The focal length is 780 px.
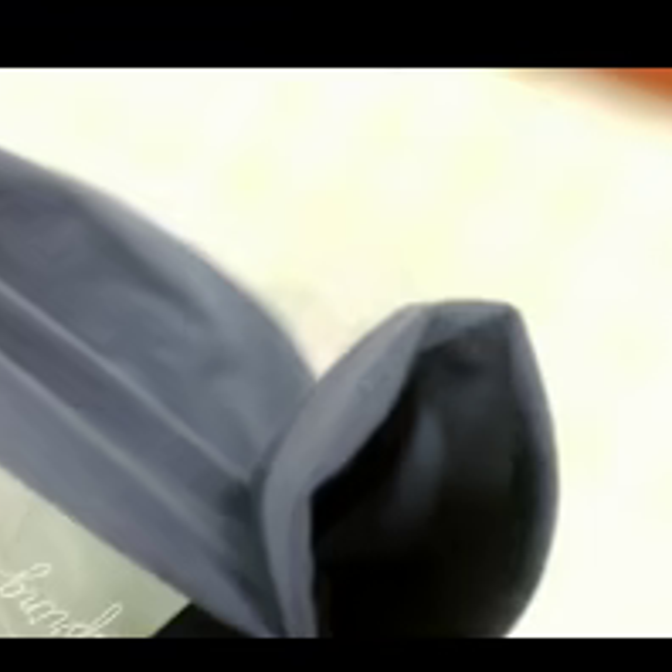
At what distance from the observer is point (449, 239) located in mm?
567

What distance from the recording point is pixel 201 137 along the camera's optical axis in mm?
620

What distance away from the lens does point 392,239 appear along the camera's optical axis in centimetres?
57.4

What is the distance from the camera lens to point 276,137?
609 millimetres

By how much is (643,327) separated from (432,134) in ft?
0.663

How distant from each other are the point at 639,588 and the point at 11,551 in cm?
43.2

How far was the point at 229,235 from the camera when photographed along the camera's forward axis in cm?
59.2

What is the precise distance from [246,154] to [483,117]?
0.587 ft

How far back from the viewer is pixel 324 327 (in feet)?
1.858

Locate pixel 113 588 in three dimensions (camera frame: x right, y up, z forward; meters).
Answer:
(-0.156, -0.177, 0.528)

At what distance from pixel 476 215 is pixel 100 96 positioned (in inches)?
12.39

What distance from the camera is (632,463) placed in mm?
515

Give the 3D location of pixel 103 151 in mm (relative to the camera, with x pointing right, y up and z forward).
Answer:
(-183, 146, 618)

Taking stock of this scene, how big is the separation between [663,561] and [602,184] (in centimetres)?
25.5

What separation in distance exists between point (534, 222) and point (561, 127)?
71 millimetres

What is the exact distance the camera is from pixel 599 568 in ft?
1.647

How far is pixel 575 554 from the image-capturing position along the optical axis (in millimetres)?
506

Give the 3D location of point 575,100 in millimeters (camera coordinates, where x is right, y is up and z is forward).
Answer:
(168, 165, 574)
